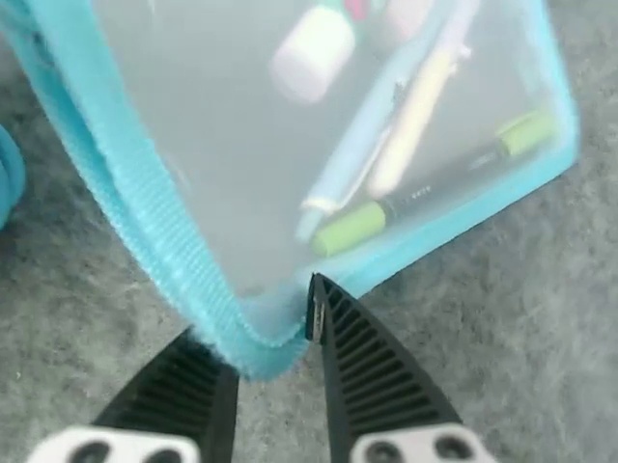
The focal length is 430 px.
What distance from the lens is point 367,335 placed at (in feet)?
0.332

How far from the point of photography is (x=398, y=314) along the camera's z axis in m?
0.194

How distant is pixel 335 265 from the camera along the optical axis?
0.514 feet

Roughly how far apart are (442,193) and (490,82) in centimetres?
5.4

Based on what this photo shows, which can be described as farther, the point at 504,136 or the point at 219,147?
the point at 504,136

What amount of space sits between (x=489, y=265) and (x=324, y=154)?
98 millimetres

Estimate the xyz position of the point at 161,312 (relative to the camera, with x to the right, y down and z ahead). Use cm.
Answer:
(-6.2, 3.2, 17.4)

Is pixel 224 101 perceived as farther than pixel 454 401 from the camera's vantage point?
No

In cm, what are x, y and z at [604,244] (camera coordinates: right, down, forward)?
(14.4, 0.6, 21.9)

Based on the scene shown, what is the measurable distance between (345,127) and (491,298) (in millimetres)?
106

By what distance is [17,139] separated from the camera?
16.9 centimetres

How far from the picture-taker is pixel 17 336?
0.537 ft

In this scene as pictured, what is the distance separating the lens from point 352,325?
10.3 cm

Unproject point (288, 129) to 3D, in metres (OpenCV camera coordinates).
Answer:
(-0.011, -0.038, 0.163)

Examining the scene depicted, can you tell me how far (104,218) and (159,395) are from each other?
4.47 inches

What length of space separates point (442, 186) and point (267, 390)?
11.0 cm

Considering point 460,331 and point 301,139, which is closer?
point 301,139

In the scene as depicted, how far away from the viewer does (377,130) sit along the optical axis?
0.173 metres

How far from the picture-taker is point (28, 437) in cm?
16.2

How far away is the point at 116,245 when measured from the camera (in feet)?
0.569

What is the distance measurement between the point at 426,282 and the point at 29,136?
0.175 metres
